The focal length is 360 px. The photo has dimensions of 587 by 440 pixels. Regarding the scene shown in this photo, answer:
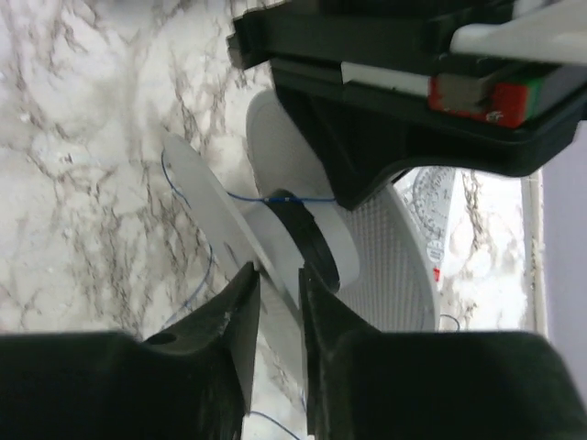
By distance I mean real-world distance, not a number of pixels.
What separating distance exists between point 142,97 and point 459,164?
30.9cm

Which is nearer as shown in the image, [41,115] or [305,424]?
[305,424]

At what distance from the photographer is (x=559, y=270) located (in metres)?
0.44

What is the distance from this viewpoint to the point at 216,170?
336 millimetres

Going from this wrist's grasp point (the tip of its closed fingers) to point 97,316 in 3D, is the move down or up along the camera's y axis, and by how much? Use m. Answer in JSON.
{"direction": "down", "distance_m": 0.058}

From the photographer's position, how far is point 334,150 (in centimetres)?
14.8

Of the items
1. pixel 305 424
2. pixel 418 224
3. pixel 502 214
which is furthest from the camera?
pixel 502 214

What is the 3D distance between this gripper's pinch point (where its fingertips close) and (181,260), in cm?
19.6

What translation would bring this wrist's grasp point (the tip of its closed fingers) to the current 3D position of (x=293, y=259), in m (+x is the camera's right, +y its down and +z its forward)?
(0.005, 0.000, 0.041)

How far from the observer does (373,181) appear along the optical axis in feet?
0.45

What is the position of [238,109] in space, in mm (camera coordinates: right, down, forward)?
(-57, -110, 348)

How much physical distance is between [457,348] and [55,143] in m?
0.35

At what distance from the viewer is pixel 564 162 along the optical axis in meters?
0.44

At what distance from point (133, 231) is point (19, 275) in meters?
0.09

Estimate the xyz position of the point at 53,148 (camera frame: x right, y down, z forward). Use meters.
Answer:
(-0.203, -0.063, 0.298)

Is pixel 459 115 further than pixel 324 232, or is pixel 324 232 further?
pixel 324 232

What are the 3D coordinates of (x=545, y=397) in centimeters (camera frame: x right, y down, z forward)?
(2.0, 1.4, 2.9)

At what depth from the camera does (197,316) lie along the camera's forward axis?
88 millimetres

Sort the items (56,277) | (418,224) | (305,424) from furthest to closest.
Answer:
(418,224) > (56,277) > (305,424)

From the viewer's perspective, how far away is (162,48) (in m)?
0.33

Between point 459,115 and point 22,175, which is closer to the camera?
point 459,115

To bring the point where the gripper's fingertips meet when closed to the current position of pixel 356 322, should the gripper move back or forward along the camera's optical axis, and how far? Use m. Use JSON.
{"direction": "back", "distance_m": 0.066}

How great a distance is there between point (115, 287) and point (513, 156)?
0.31 m

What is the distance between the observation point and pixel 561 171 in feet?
1.45

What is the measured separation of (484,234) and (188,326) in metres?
0.42

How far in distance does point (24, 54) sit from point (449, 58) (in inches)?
14.25

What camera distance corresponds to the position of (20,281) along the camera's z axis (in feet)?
0.92
